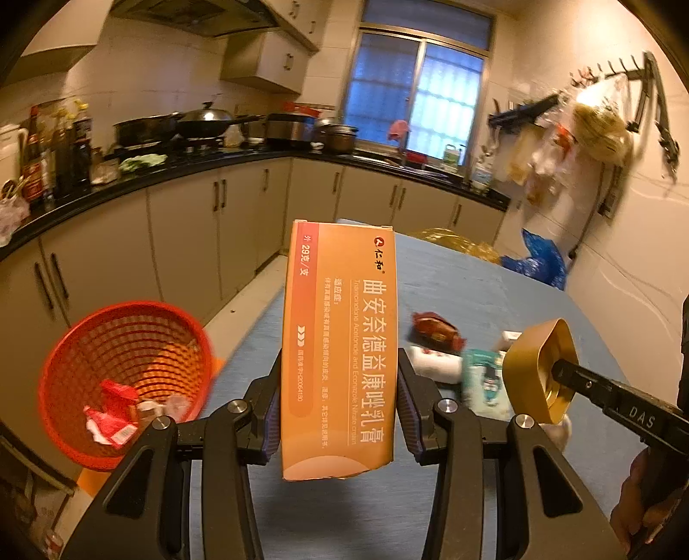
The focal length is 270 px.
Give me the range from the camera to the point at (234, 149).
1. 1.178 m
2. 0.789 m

1

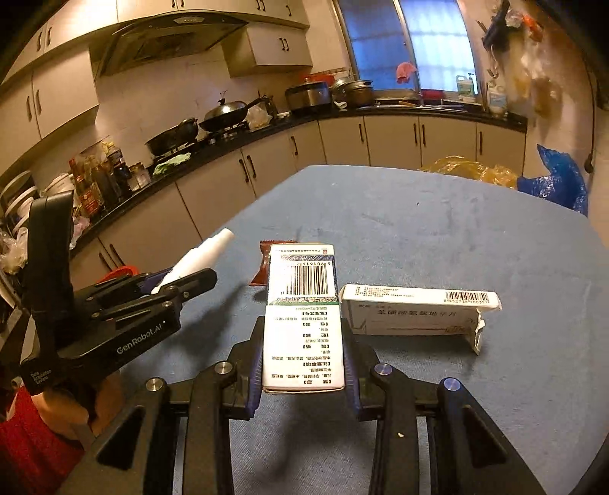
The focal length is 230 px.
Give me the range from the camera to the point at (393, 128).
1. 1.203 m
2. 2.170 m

1

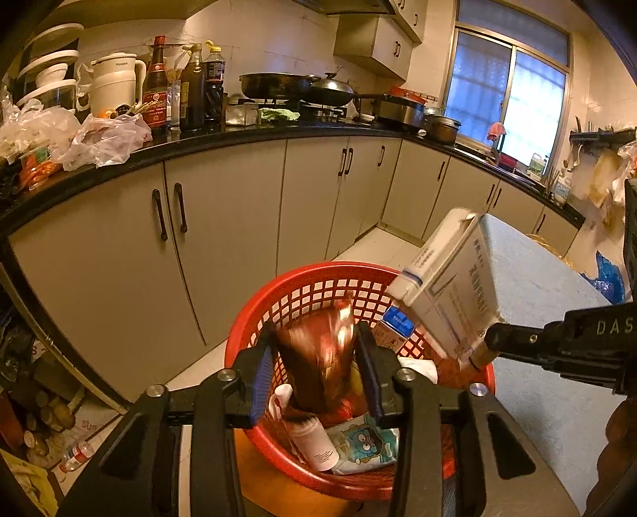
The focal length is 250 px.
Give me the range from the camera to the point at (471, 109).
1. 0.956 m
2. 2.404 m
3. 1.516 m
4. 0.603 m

3

